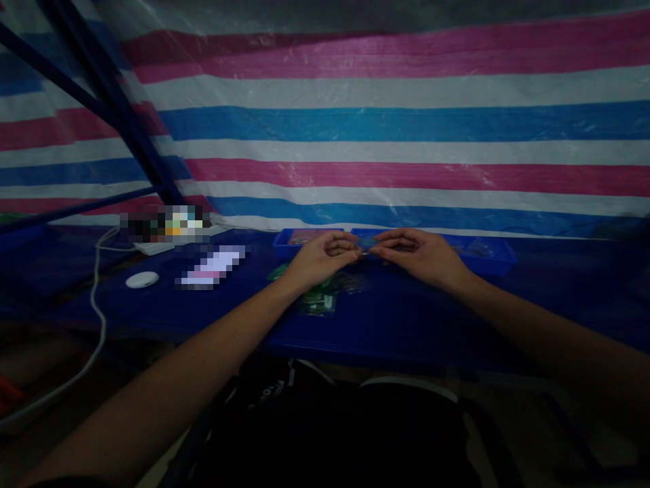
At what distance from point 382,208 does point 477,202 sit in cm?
22.7

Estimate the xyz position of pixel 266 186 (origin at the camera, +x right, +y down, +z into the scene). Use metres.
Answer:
(-0.153, -0.196, 0.580)

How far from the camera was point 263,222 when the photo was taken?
665mm

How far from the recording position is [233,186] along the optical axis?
0.620m

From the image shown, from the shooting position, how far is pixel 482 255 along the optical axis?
1.366 feet

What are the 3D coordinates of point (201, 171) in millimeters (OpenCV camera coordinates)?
(-332, -258, 605)

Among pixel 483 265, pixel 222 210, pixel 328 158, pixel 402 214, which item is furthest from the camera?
pixel 222 210

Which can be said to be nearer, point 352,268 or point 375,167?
point 352,268

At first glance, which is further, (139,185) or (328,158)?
(139,185)

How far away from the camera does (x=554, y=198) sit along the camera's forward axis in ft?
1.686

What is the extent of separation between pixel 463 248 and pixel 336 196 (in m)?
0.319

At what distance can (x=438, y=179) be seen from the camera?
51.8cm

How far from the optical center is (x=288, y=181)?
537mm

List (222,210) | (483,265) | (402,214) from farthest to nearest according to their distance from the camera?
(222,210) → (402,214) → (483,265)

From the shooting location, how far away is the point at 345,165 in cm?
51.4

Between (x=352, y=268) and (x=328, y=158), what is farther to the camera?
(x=328, y=158)

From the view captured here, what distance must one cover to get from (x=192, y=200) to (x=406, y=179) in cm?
56.8

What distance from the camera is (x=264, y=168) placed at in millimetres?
520

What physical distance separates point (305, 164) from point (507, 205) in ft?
1.636

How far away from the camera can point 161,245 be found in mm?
550

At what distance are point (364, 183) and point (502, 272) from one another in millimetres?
370

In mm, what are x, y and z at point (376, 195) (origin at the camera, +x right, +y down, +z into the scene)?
(129, -160, 548)

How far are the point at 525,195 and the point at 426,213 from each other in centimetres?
22.0
